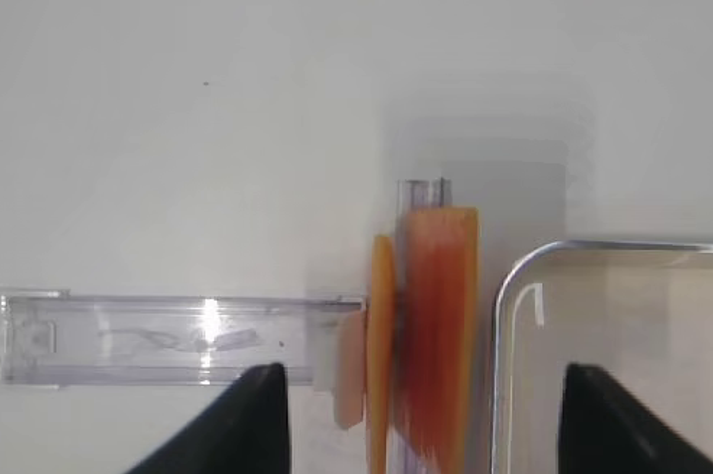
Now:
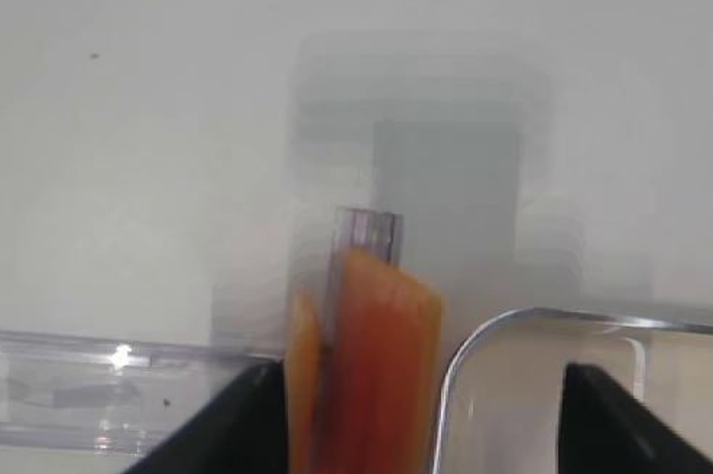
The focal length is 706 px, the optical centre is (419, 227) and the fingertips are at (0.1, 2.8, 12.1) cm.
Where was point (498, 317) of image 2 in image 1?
[539, 249]
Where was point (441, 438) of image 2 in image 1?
[499, 358]
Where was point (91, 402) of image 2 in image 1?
[224, 347]
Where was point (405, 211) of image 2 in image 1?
[454, 179]
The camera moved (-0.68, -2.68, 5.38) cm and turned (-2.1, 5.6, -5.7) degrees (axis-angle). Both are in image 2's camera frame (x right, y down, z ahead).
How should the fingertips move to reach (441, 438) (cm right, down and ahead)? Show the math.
Match in image 1: (499, 358)
Lens distortion: small
With the camera's turn undone = (499, 358) rotated by (2.1, -5.6, 5.7) degrees = (418, 335)
Shift in y = 335 - 438 = -103 px
Pixels from centre = 335 - 227 = 108 px
Depth = (focal length * move down - pixels from centre * move ahead) / shift = (706 * (-2.68) - 108 * 5.38) / (-103) = (-1892.08 - 581.04) / (-103) = -2473.12 / (-103) = 24.0 cm
Right of the camera = (x - centre x) * depth / focal length = (441 - 419) * 24.0 / 706 = 0.7 cm
Down from the camera = (y - centre y) * depth / focal length = (438 - 227) * 24.0 / 706 = 7.2 cm
From the fingertips = (right, down, depth) - fingertips = (0.7, 7.2, 24.0) - (0.1, 2.8, 12.1) = (0.6, 4.4, 11.9) cm
Between the fingers? no
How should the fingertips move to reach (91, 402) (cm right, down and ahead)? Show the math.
Match in image 1: (224, 347)
Lens distortion: small
With the camera's turn undone = (224, 347) rotated by (2.1, -5.6, 5.7) degrees = (139, 300)
Shift in y = 300 - 402 = -102 px
Pixels from centre = 300 - 227 = 73 px
Depth = (focal length * move down - pixels from centre * move ahead) / shift = (706 * (-2.68) - 73 * 5.38) / (-102) = (-1892.08 - 392.74) / (-102) = -2284.82 / (-102) = 22.4 cm
Right of the camera = (x - centre x) * depth / focal length = (91 - 419) * 22.4 / 706 = -10.4 cm
Down from the camera = (y - centre y) * depth / focal length = (402 - 227) * 22.4 / 706 = 5.6 cm
From the fingertips = (right, down, depth) - fingertips = (-10.4, 5.6, 22.4) - (0.1, 2.8, 12.1) = (-10.5, 2.8, 10.3) cm
Between the fingers? no
